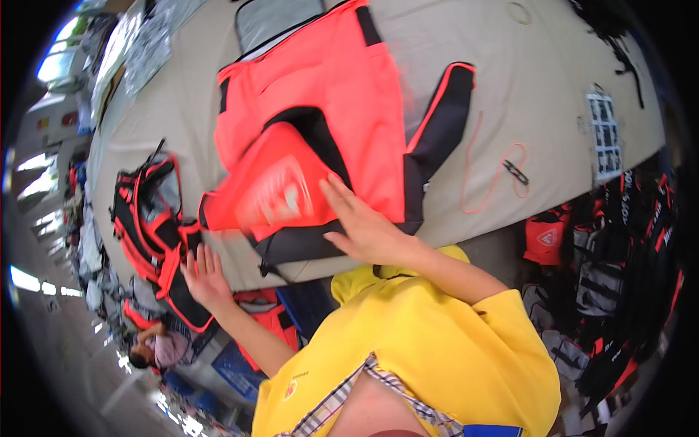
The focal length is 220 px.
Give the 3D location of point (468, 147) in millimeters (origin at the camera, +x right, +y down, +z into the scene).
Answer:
(293, -169, 473)

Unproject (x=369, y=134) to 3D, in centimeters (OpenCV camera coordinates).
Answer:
(3.5, -14.6, 38.0)

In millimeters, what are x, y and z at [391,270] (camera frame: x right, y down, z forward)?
(98, 125, 503)

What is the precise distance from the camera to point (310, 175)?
35.6 centimetres

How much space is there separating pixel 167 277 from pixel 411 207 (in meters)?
1.02

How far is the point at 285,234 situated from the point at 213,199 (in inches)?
9.67

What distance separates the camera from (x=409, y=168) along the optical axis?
0.39 metres

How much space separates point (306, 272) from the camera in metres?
0.69

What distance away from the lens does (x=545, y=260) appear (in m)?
0.86

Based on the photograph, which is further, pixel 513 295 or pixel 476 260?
pixel 476 260

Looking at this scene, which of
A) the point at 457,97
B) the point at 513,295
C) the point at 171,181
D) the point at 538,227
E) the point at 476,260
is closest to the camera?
the point at 513,295

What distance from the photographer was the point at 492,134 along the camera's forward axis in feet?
1.47

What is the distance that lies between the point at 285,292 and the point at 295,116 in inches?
39.54

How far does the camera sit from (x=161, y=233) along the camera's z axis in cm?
64.5

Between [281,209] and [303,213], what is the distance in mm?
52

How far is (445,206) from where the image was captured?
1.719 ft

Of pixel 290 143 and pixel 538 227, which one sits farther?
pixel 538 227

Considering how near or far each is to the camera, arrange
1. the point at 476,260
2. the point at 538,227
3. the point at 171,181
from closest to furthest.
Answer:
the point at 171,181 < the point at 538,227 < the point at 476,260

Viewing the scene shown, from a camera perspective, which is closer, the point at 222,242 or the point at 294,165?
the point at 294,165

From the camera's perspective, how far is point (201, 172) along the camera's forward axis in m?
0.63

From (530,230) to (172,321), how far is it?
90.36 inches

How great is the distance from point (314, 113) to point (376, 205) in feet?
0.69

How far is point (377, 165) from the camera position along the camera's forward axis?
39.1 cm
